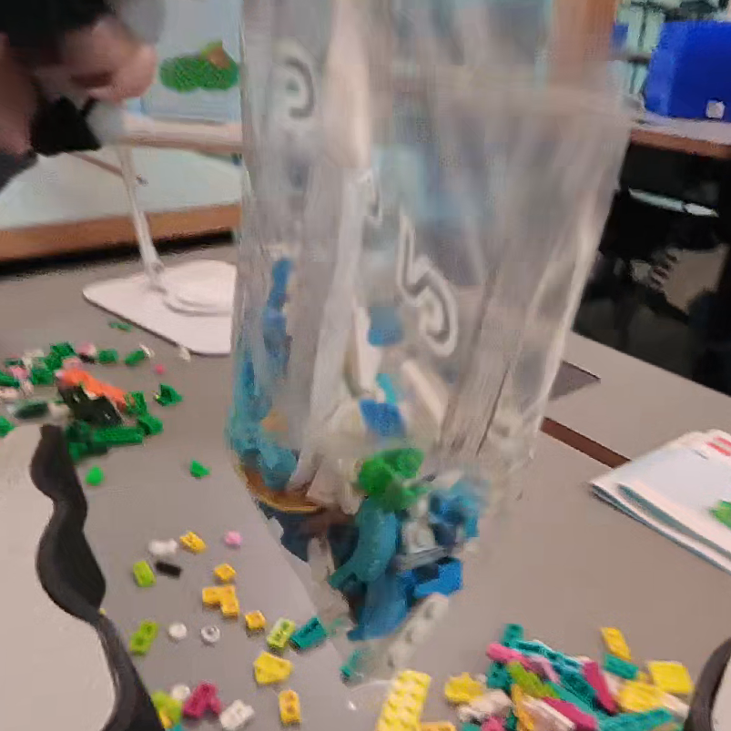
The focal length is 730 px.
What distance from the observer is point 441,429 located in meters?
0.142

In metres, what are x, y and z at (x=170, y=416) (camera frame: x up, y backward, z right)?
(-0.043, -0.552, -0.141)

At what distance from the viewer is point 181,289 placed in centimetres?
78.1

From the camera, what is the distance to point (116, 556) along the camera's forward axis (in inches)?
15.87

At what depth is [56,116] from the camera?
27.4cm

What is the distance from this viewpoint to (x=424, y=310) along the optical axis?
136mm

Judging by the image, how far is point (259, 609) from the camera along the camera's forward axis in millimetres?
364

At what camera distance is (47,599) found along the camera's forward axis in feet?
0.274

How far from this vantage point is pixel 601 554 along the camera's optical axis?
40.3cm

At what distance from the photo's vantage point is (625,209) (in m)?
2.437
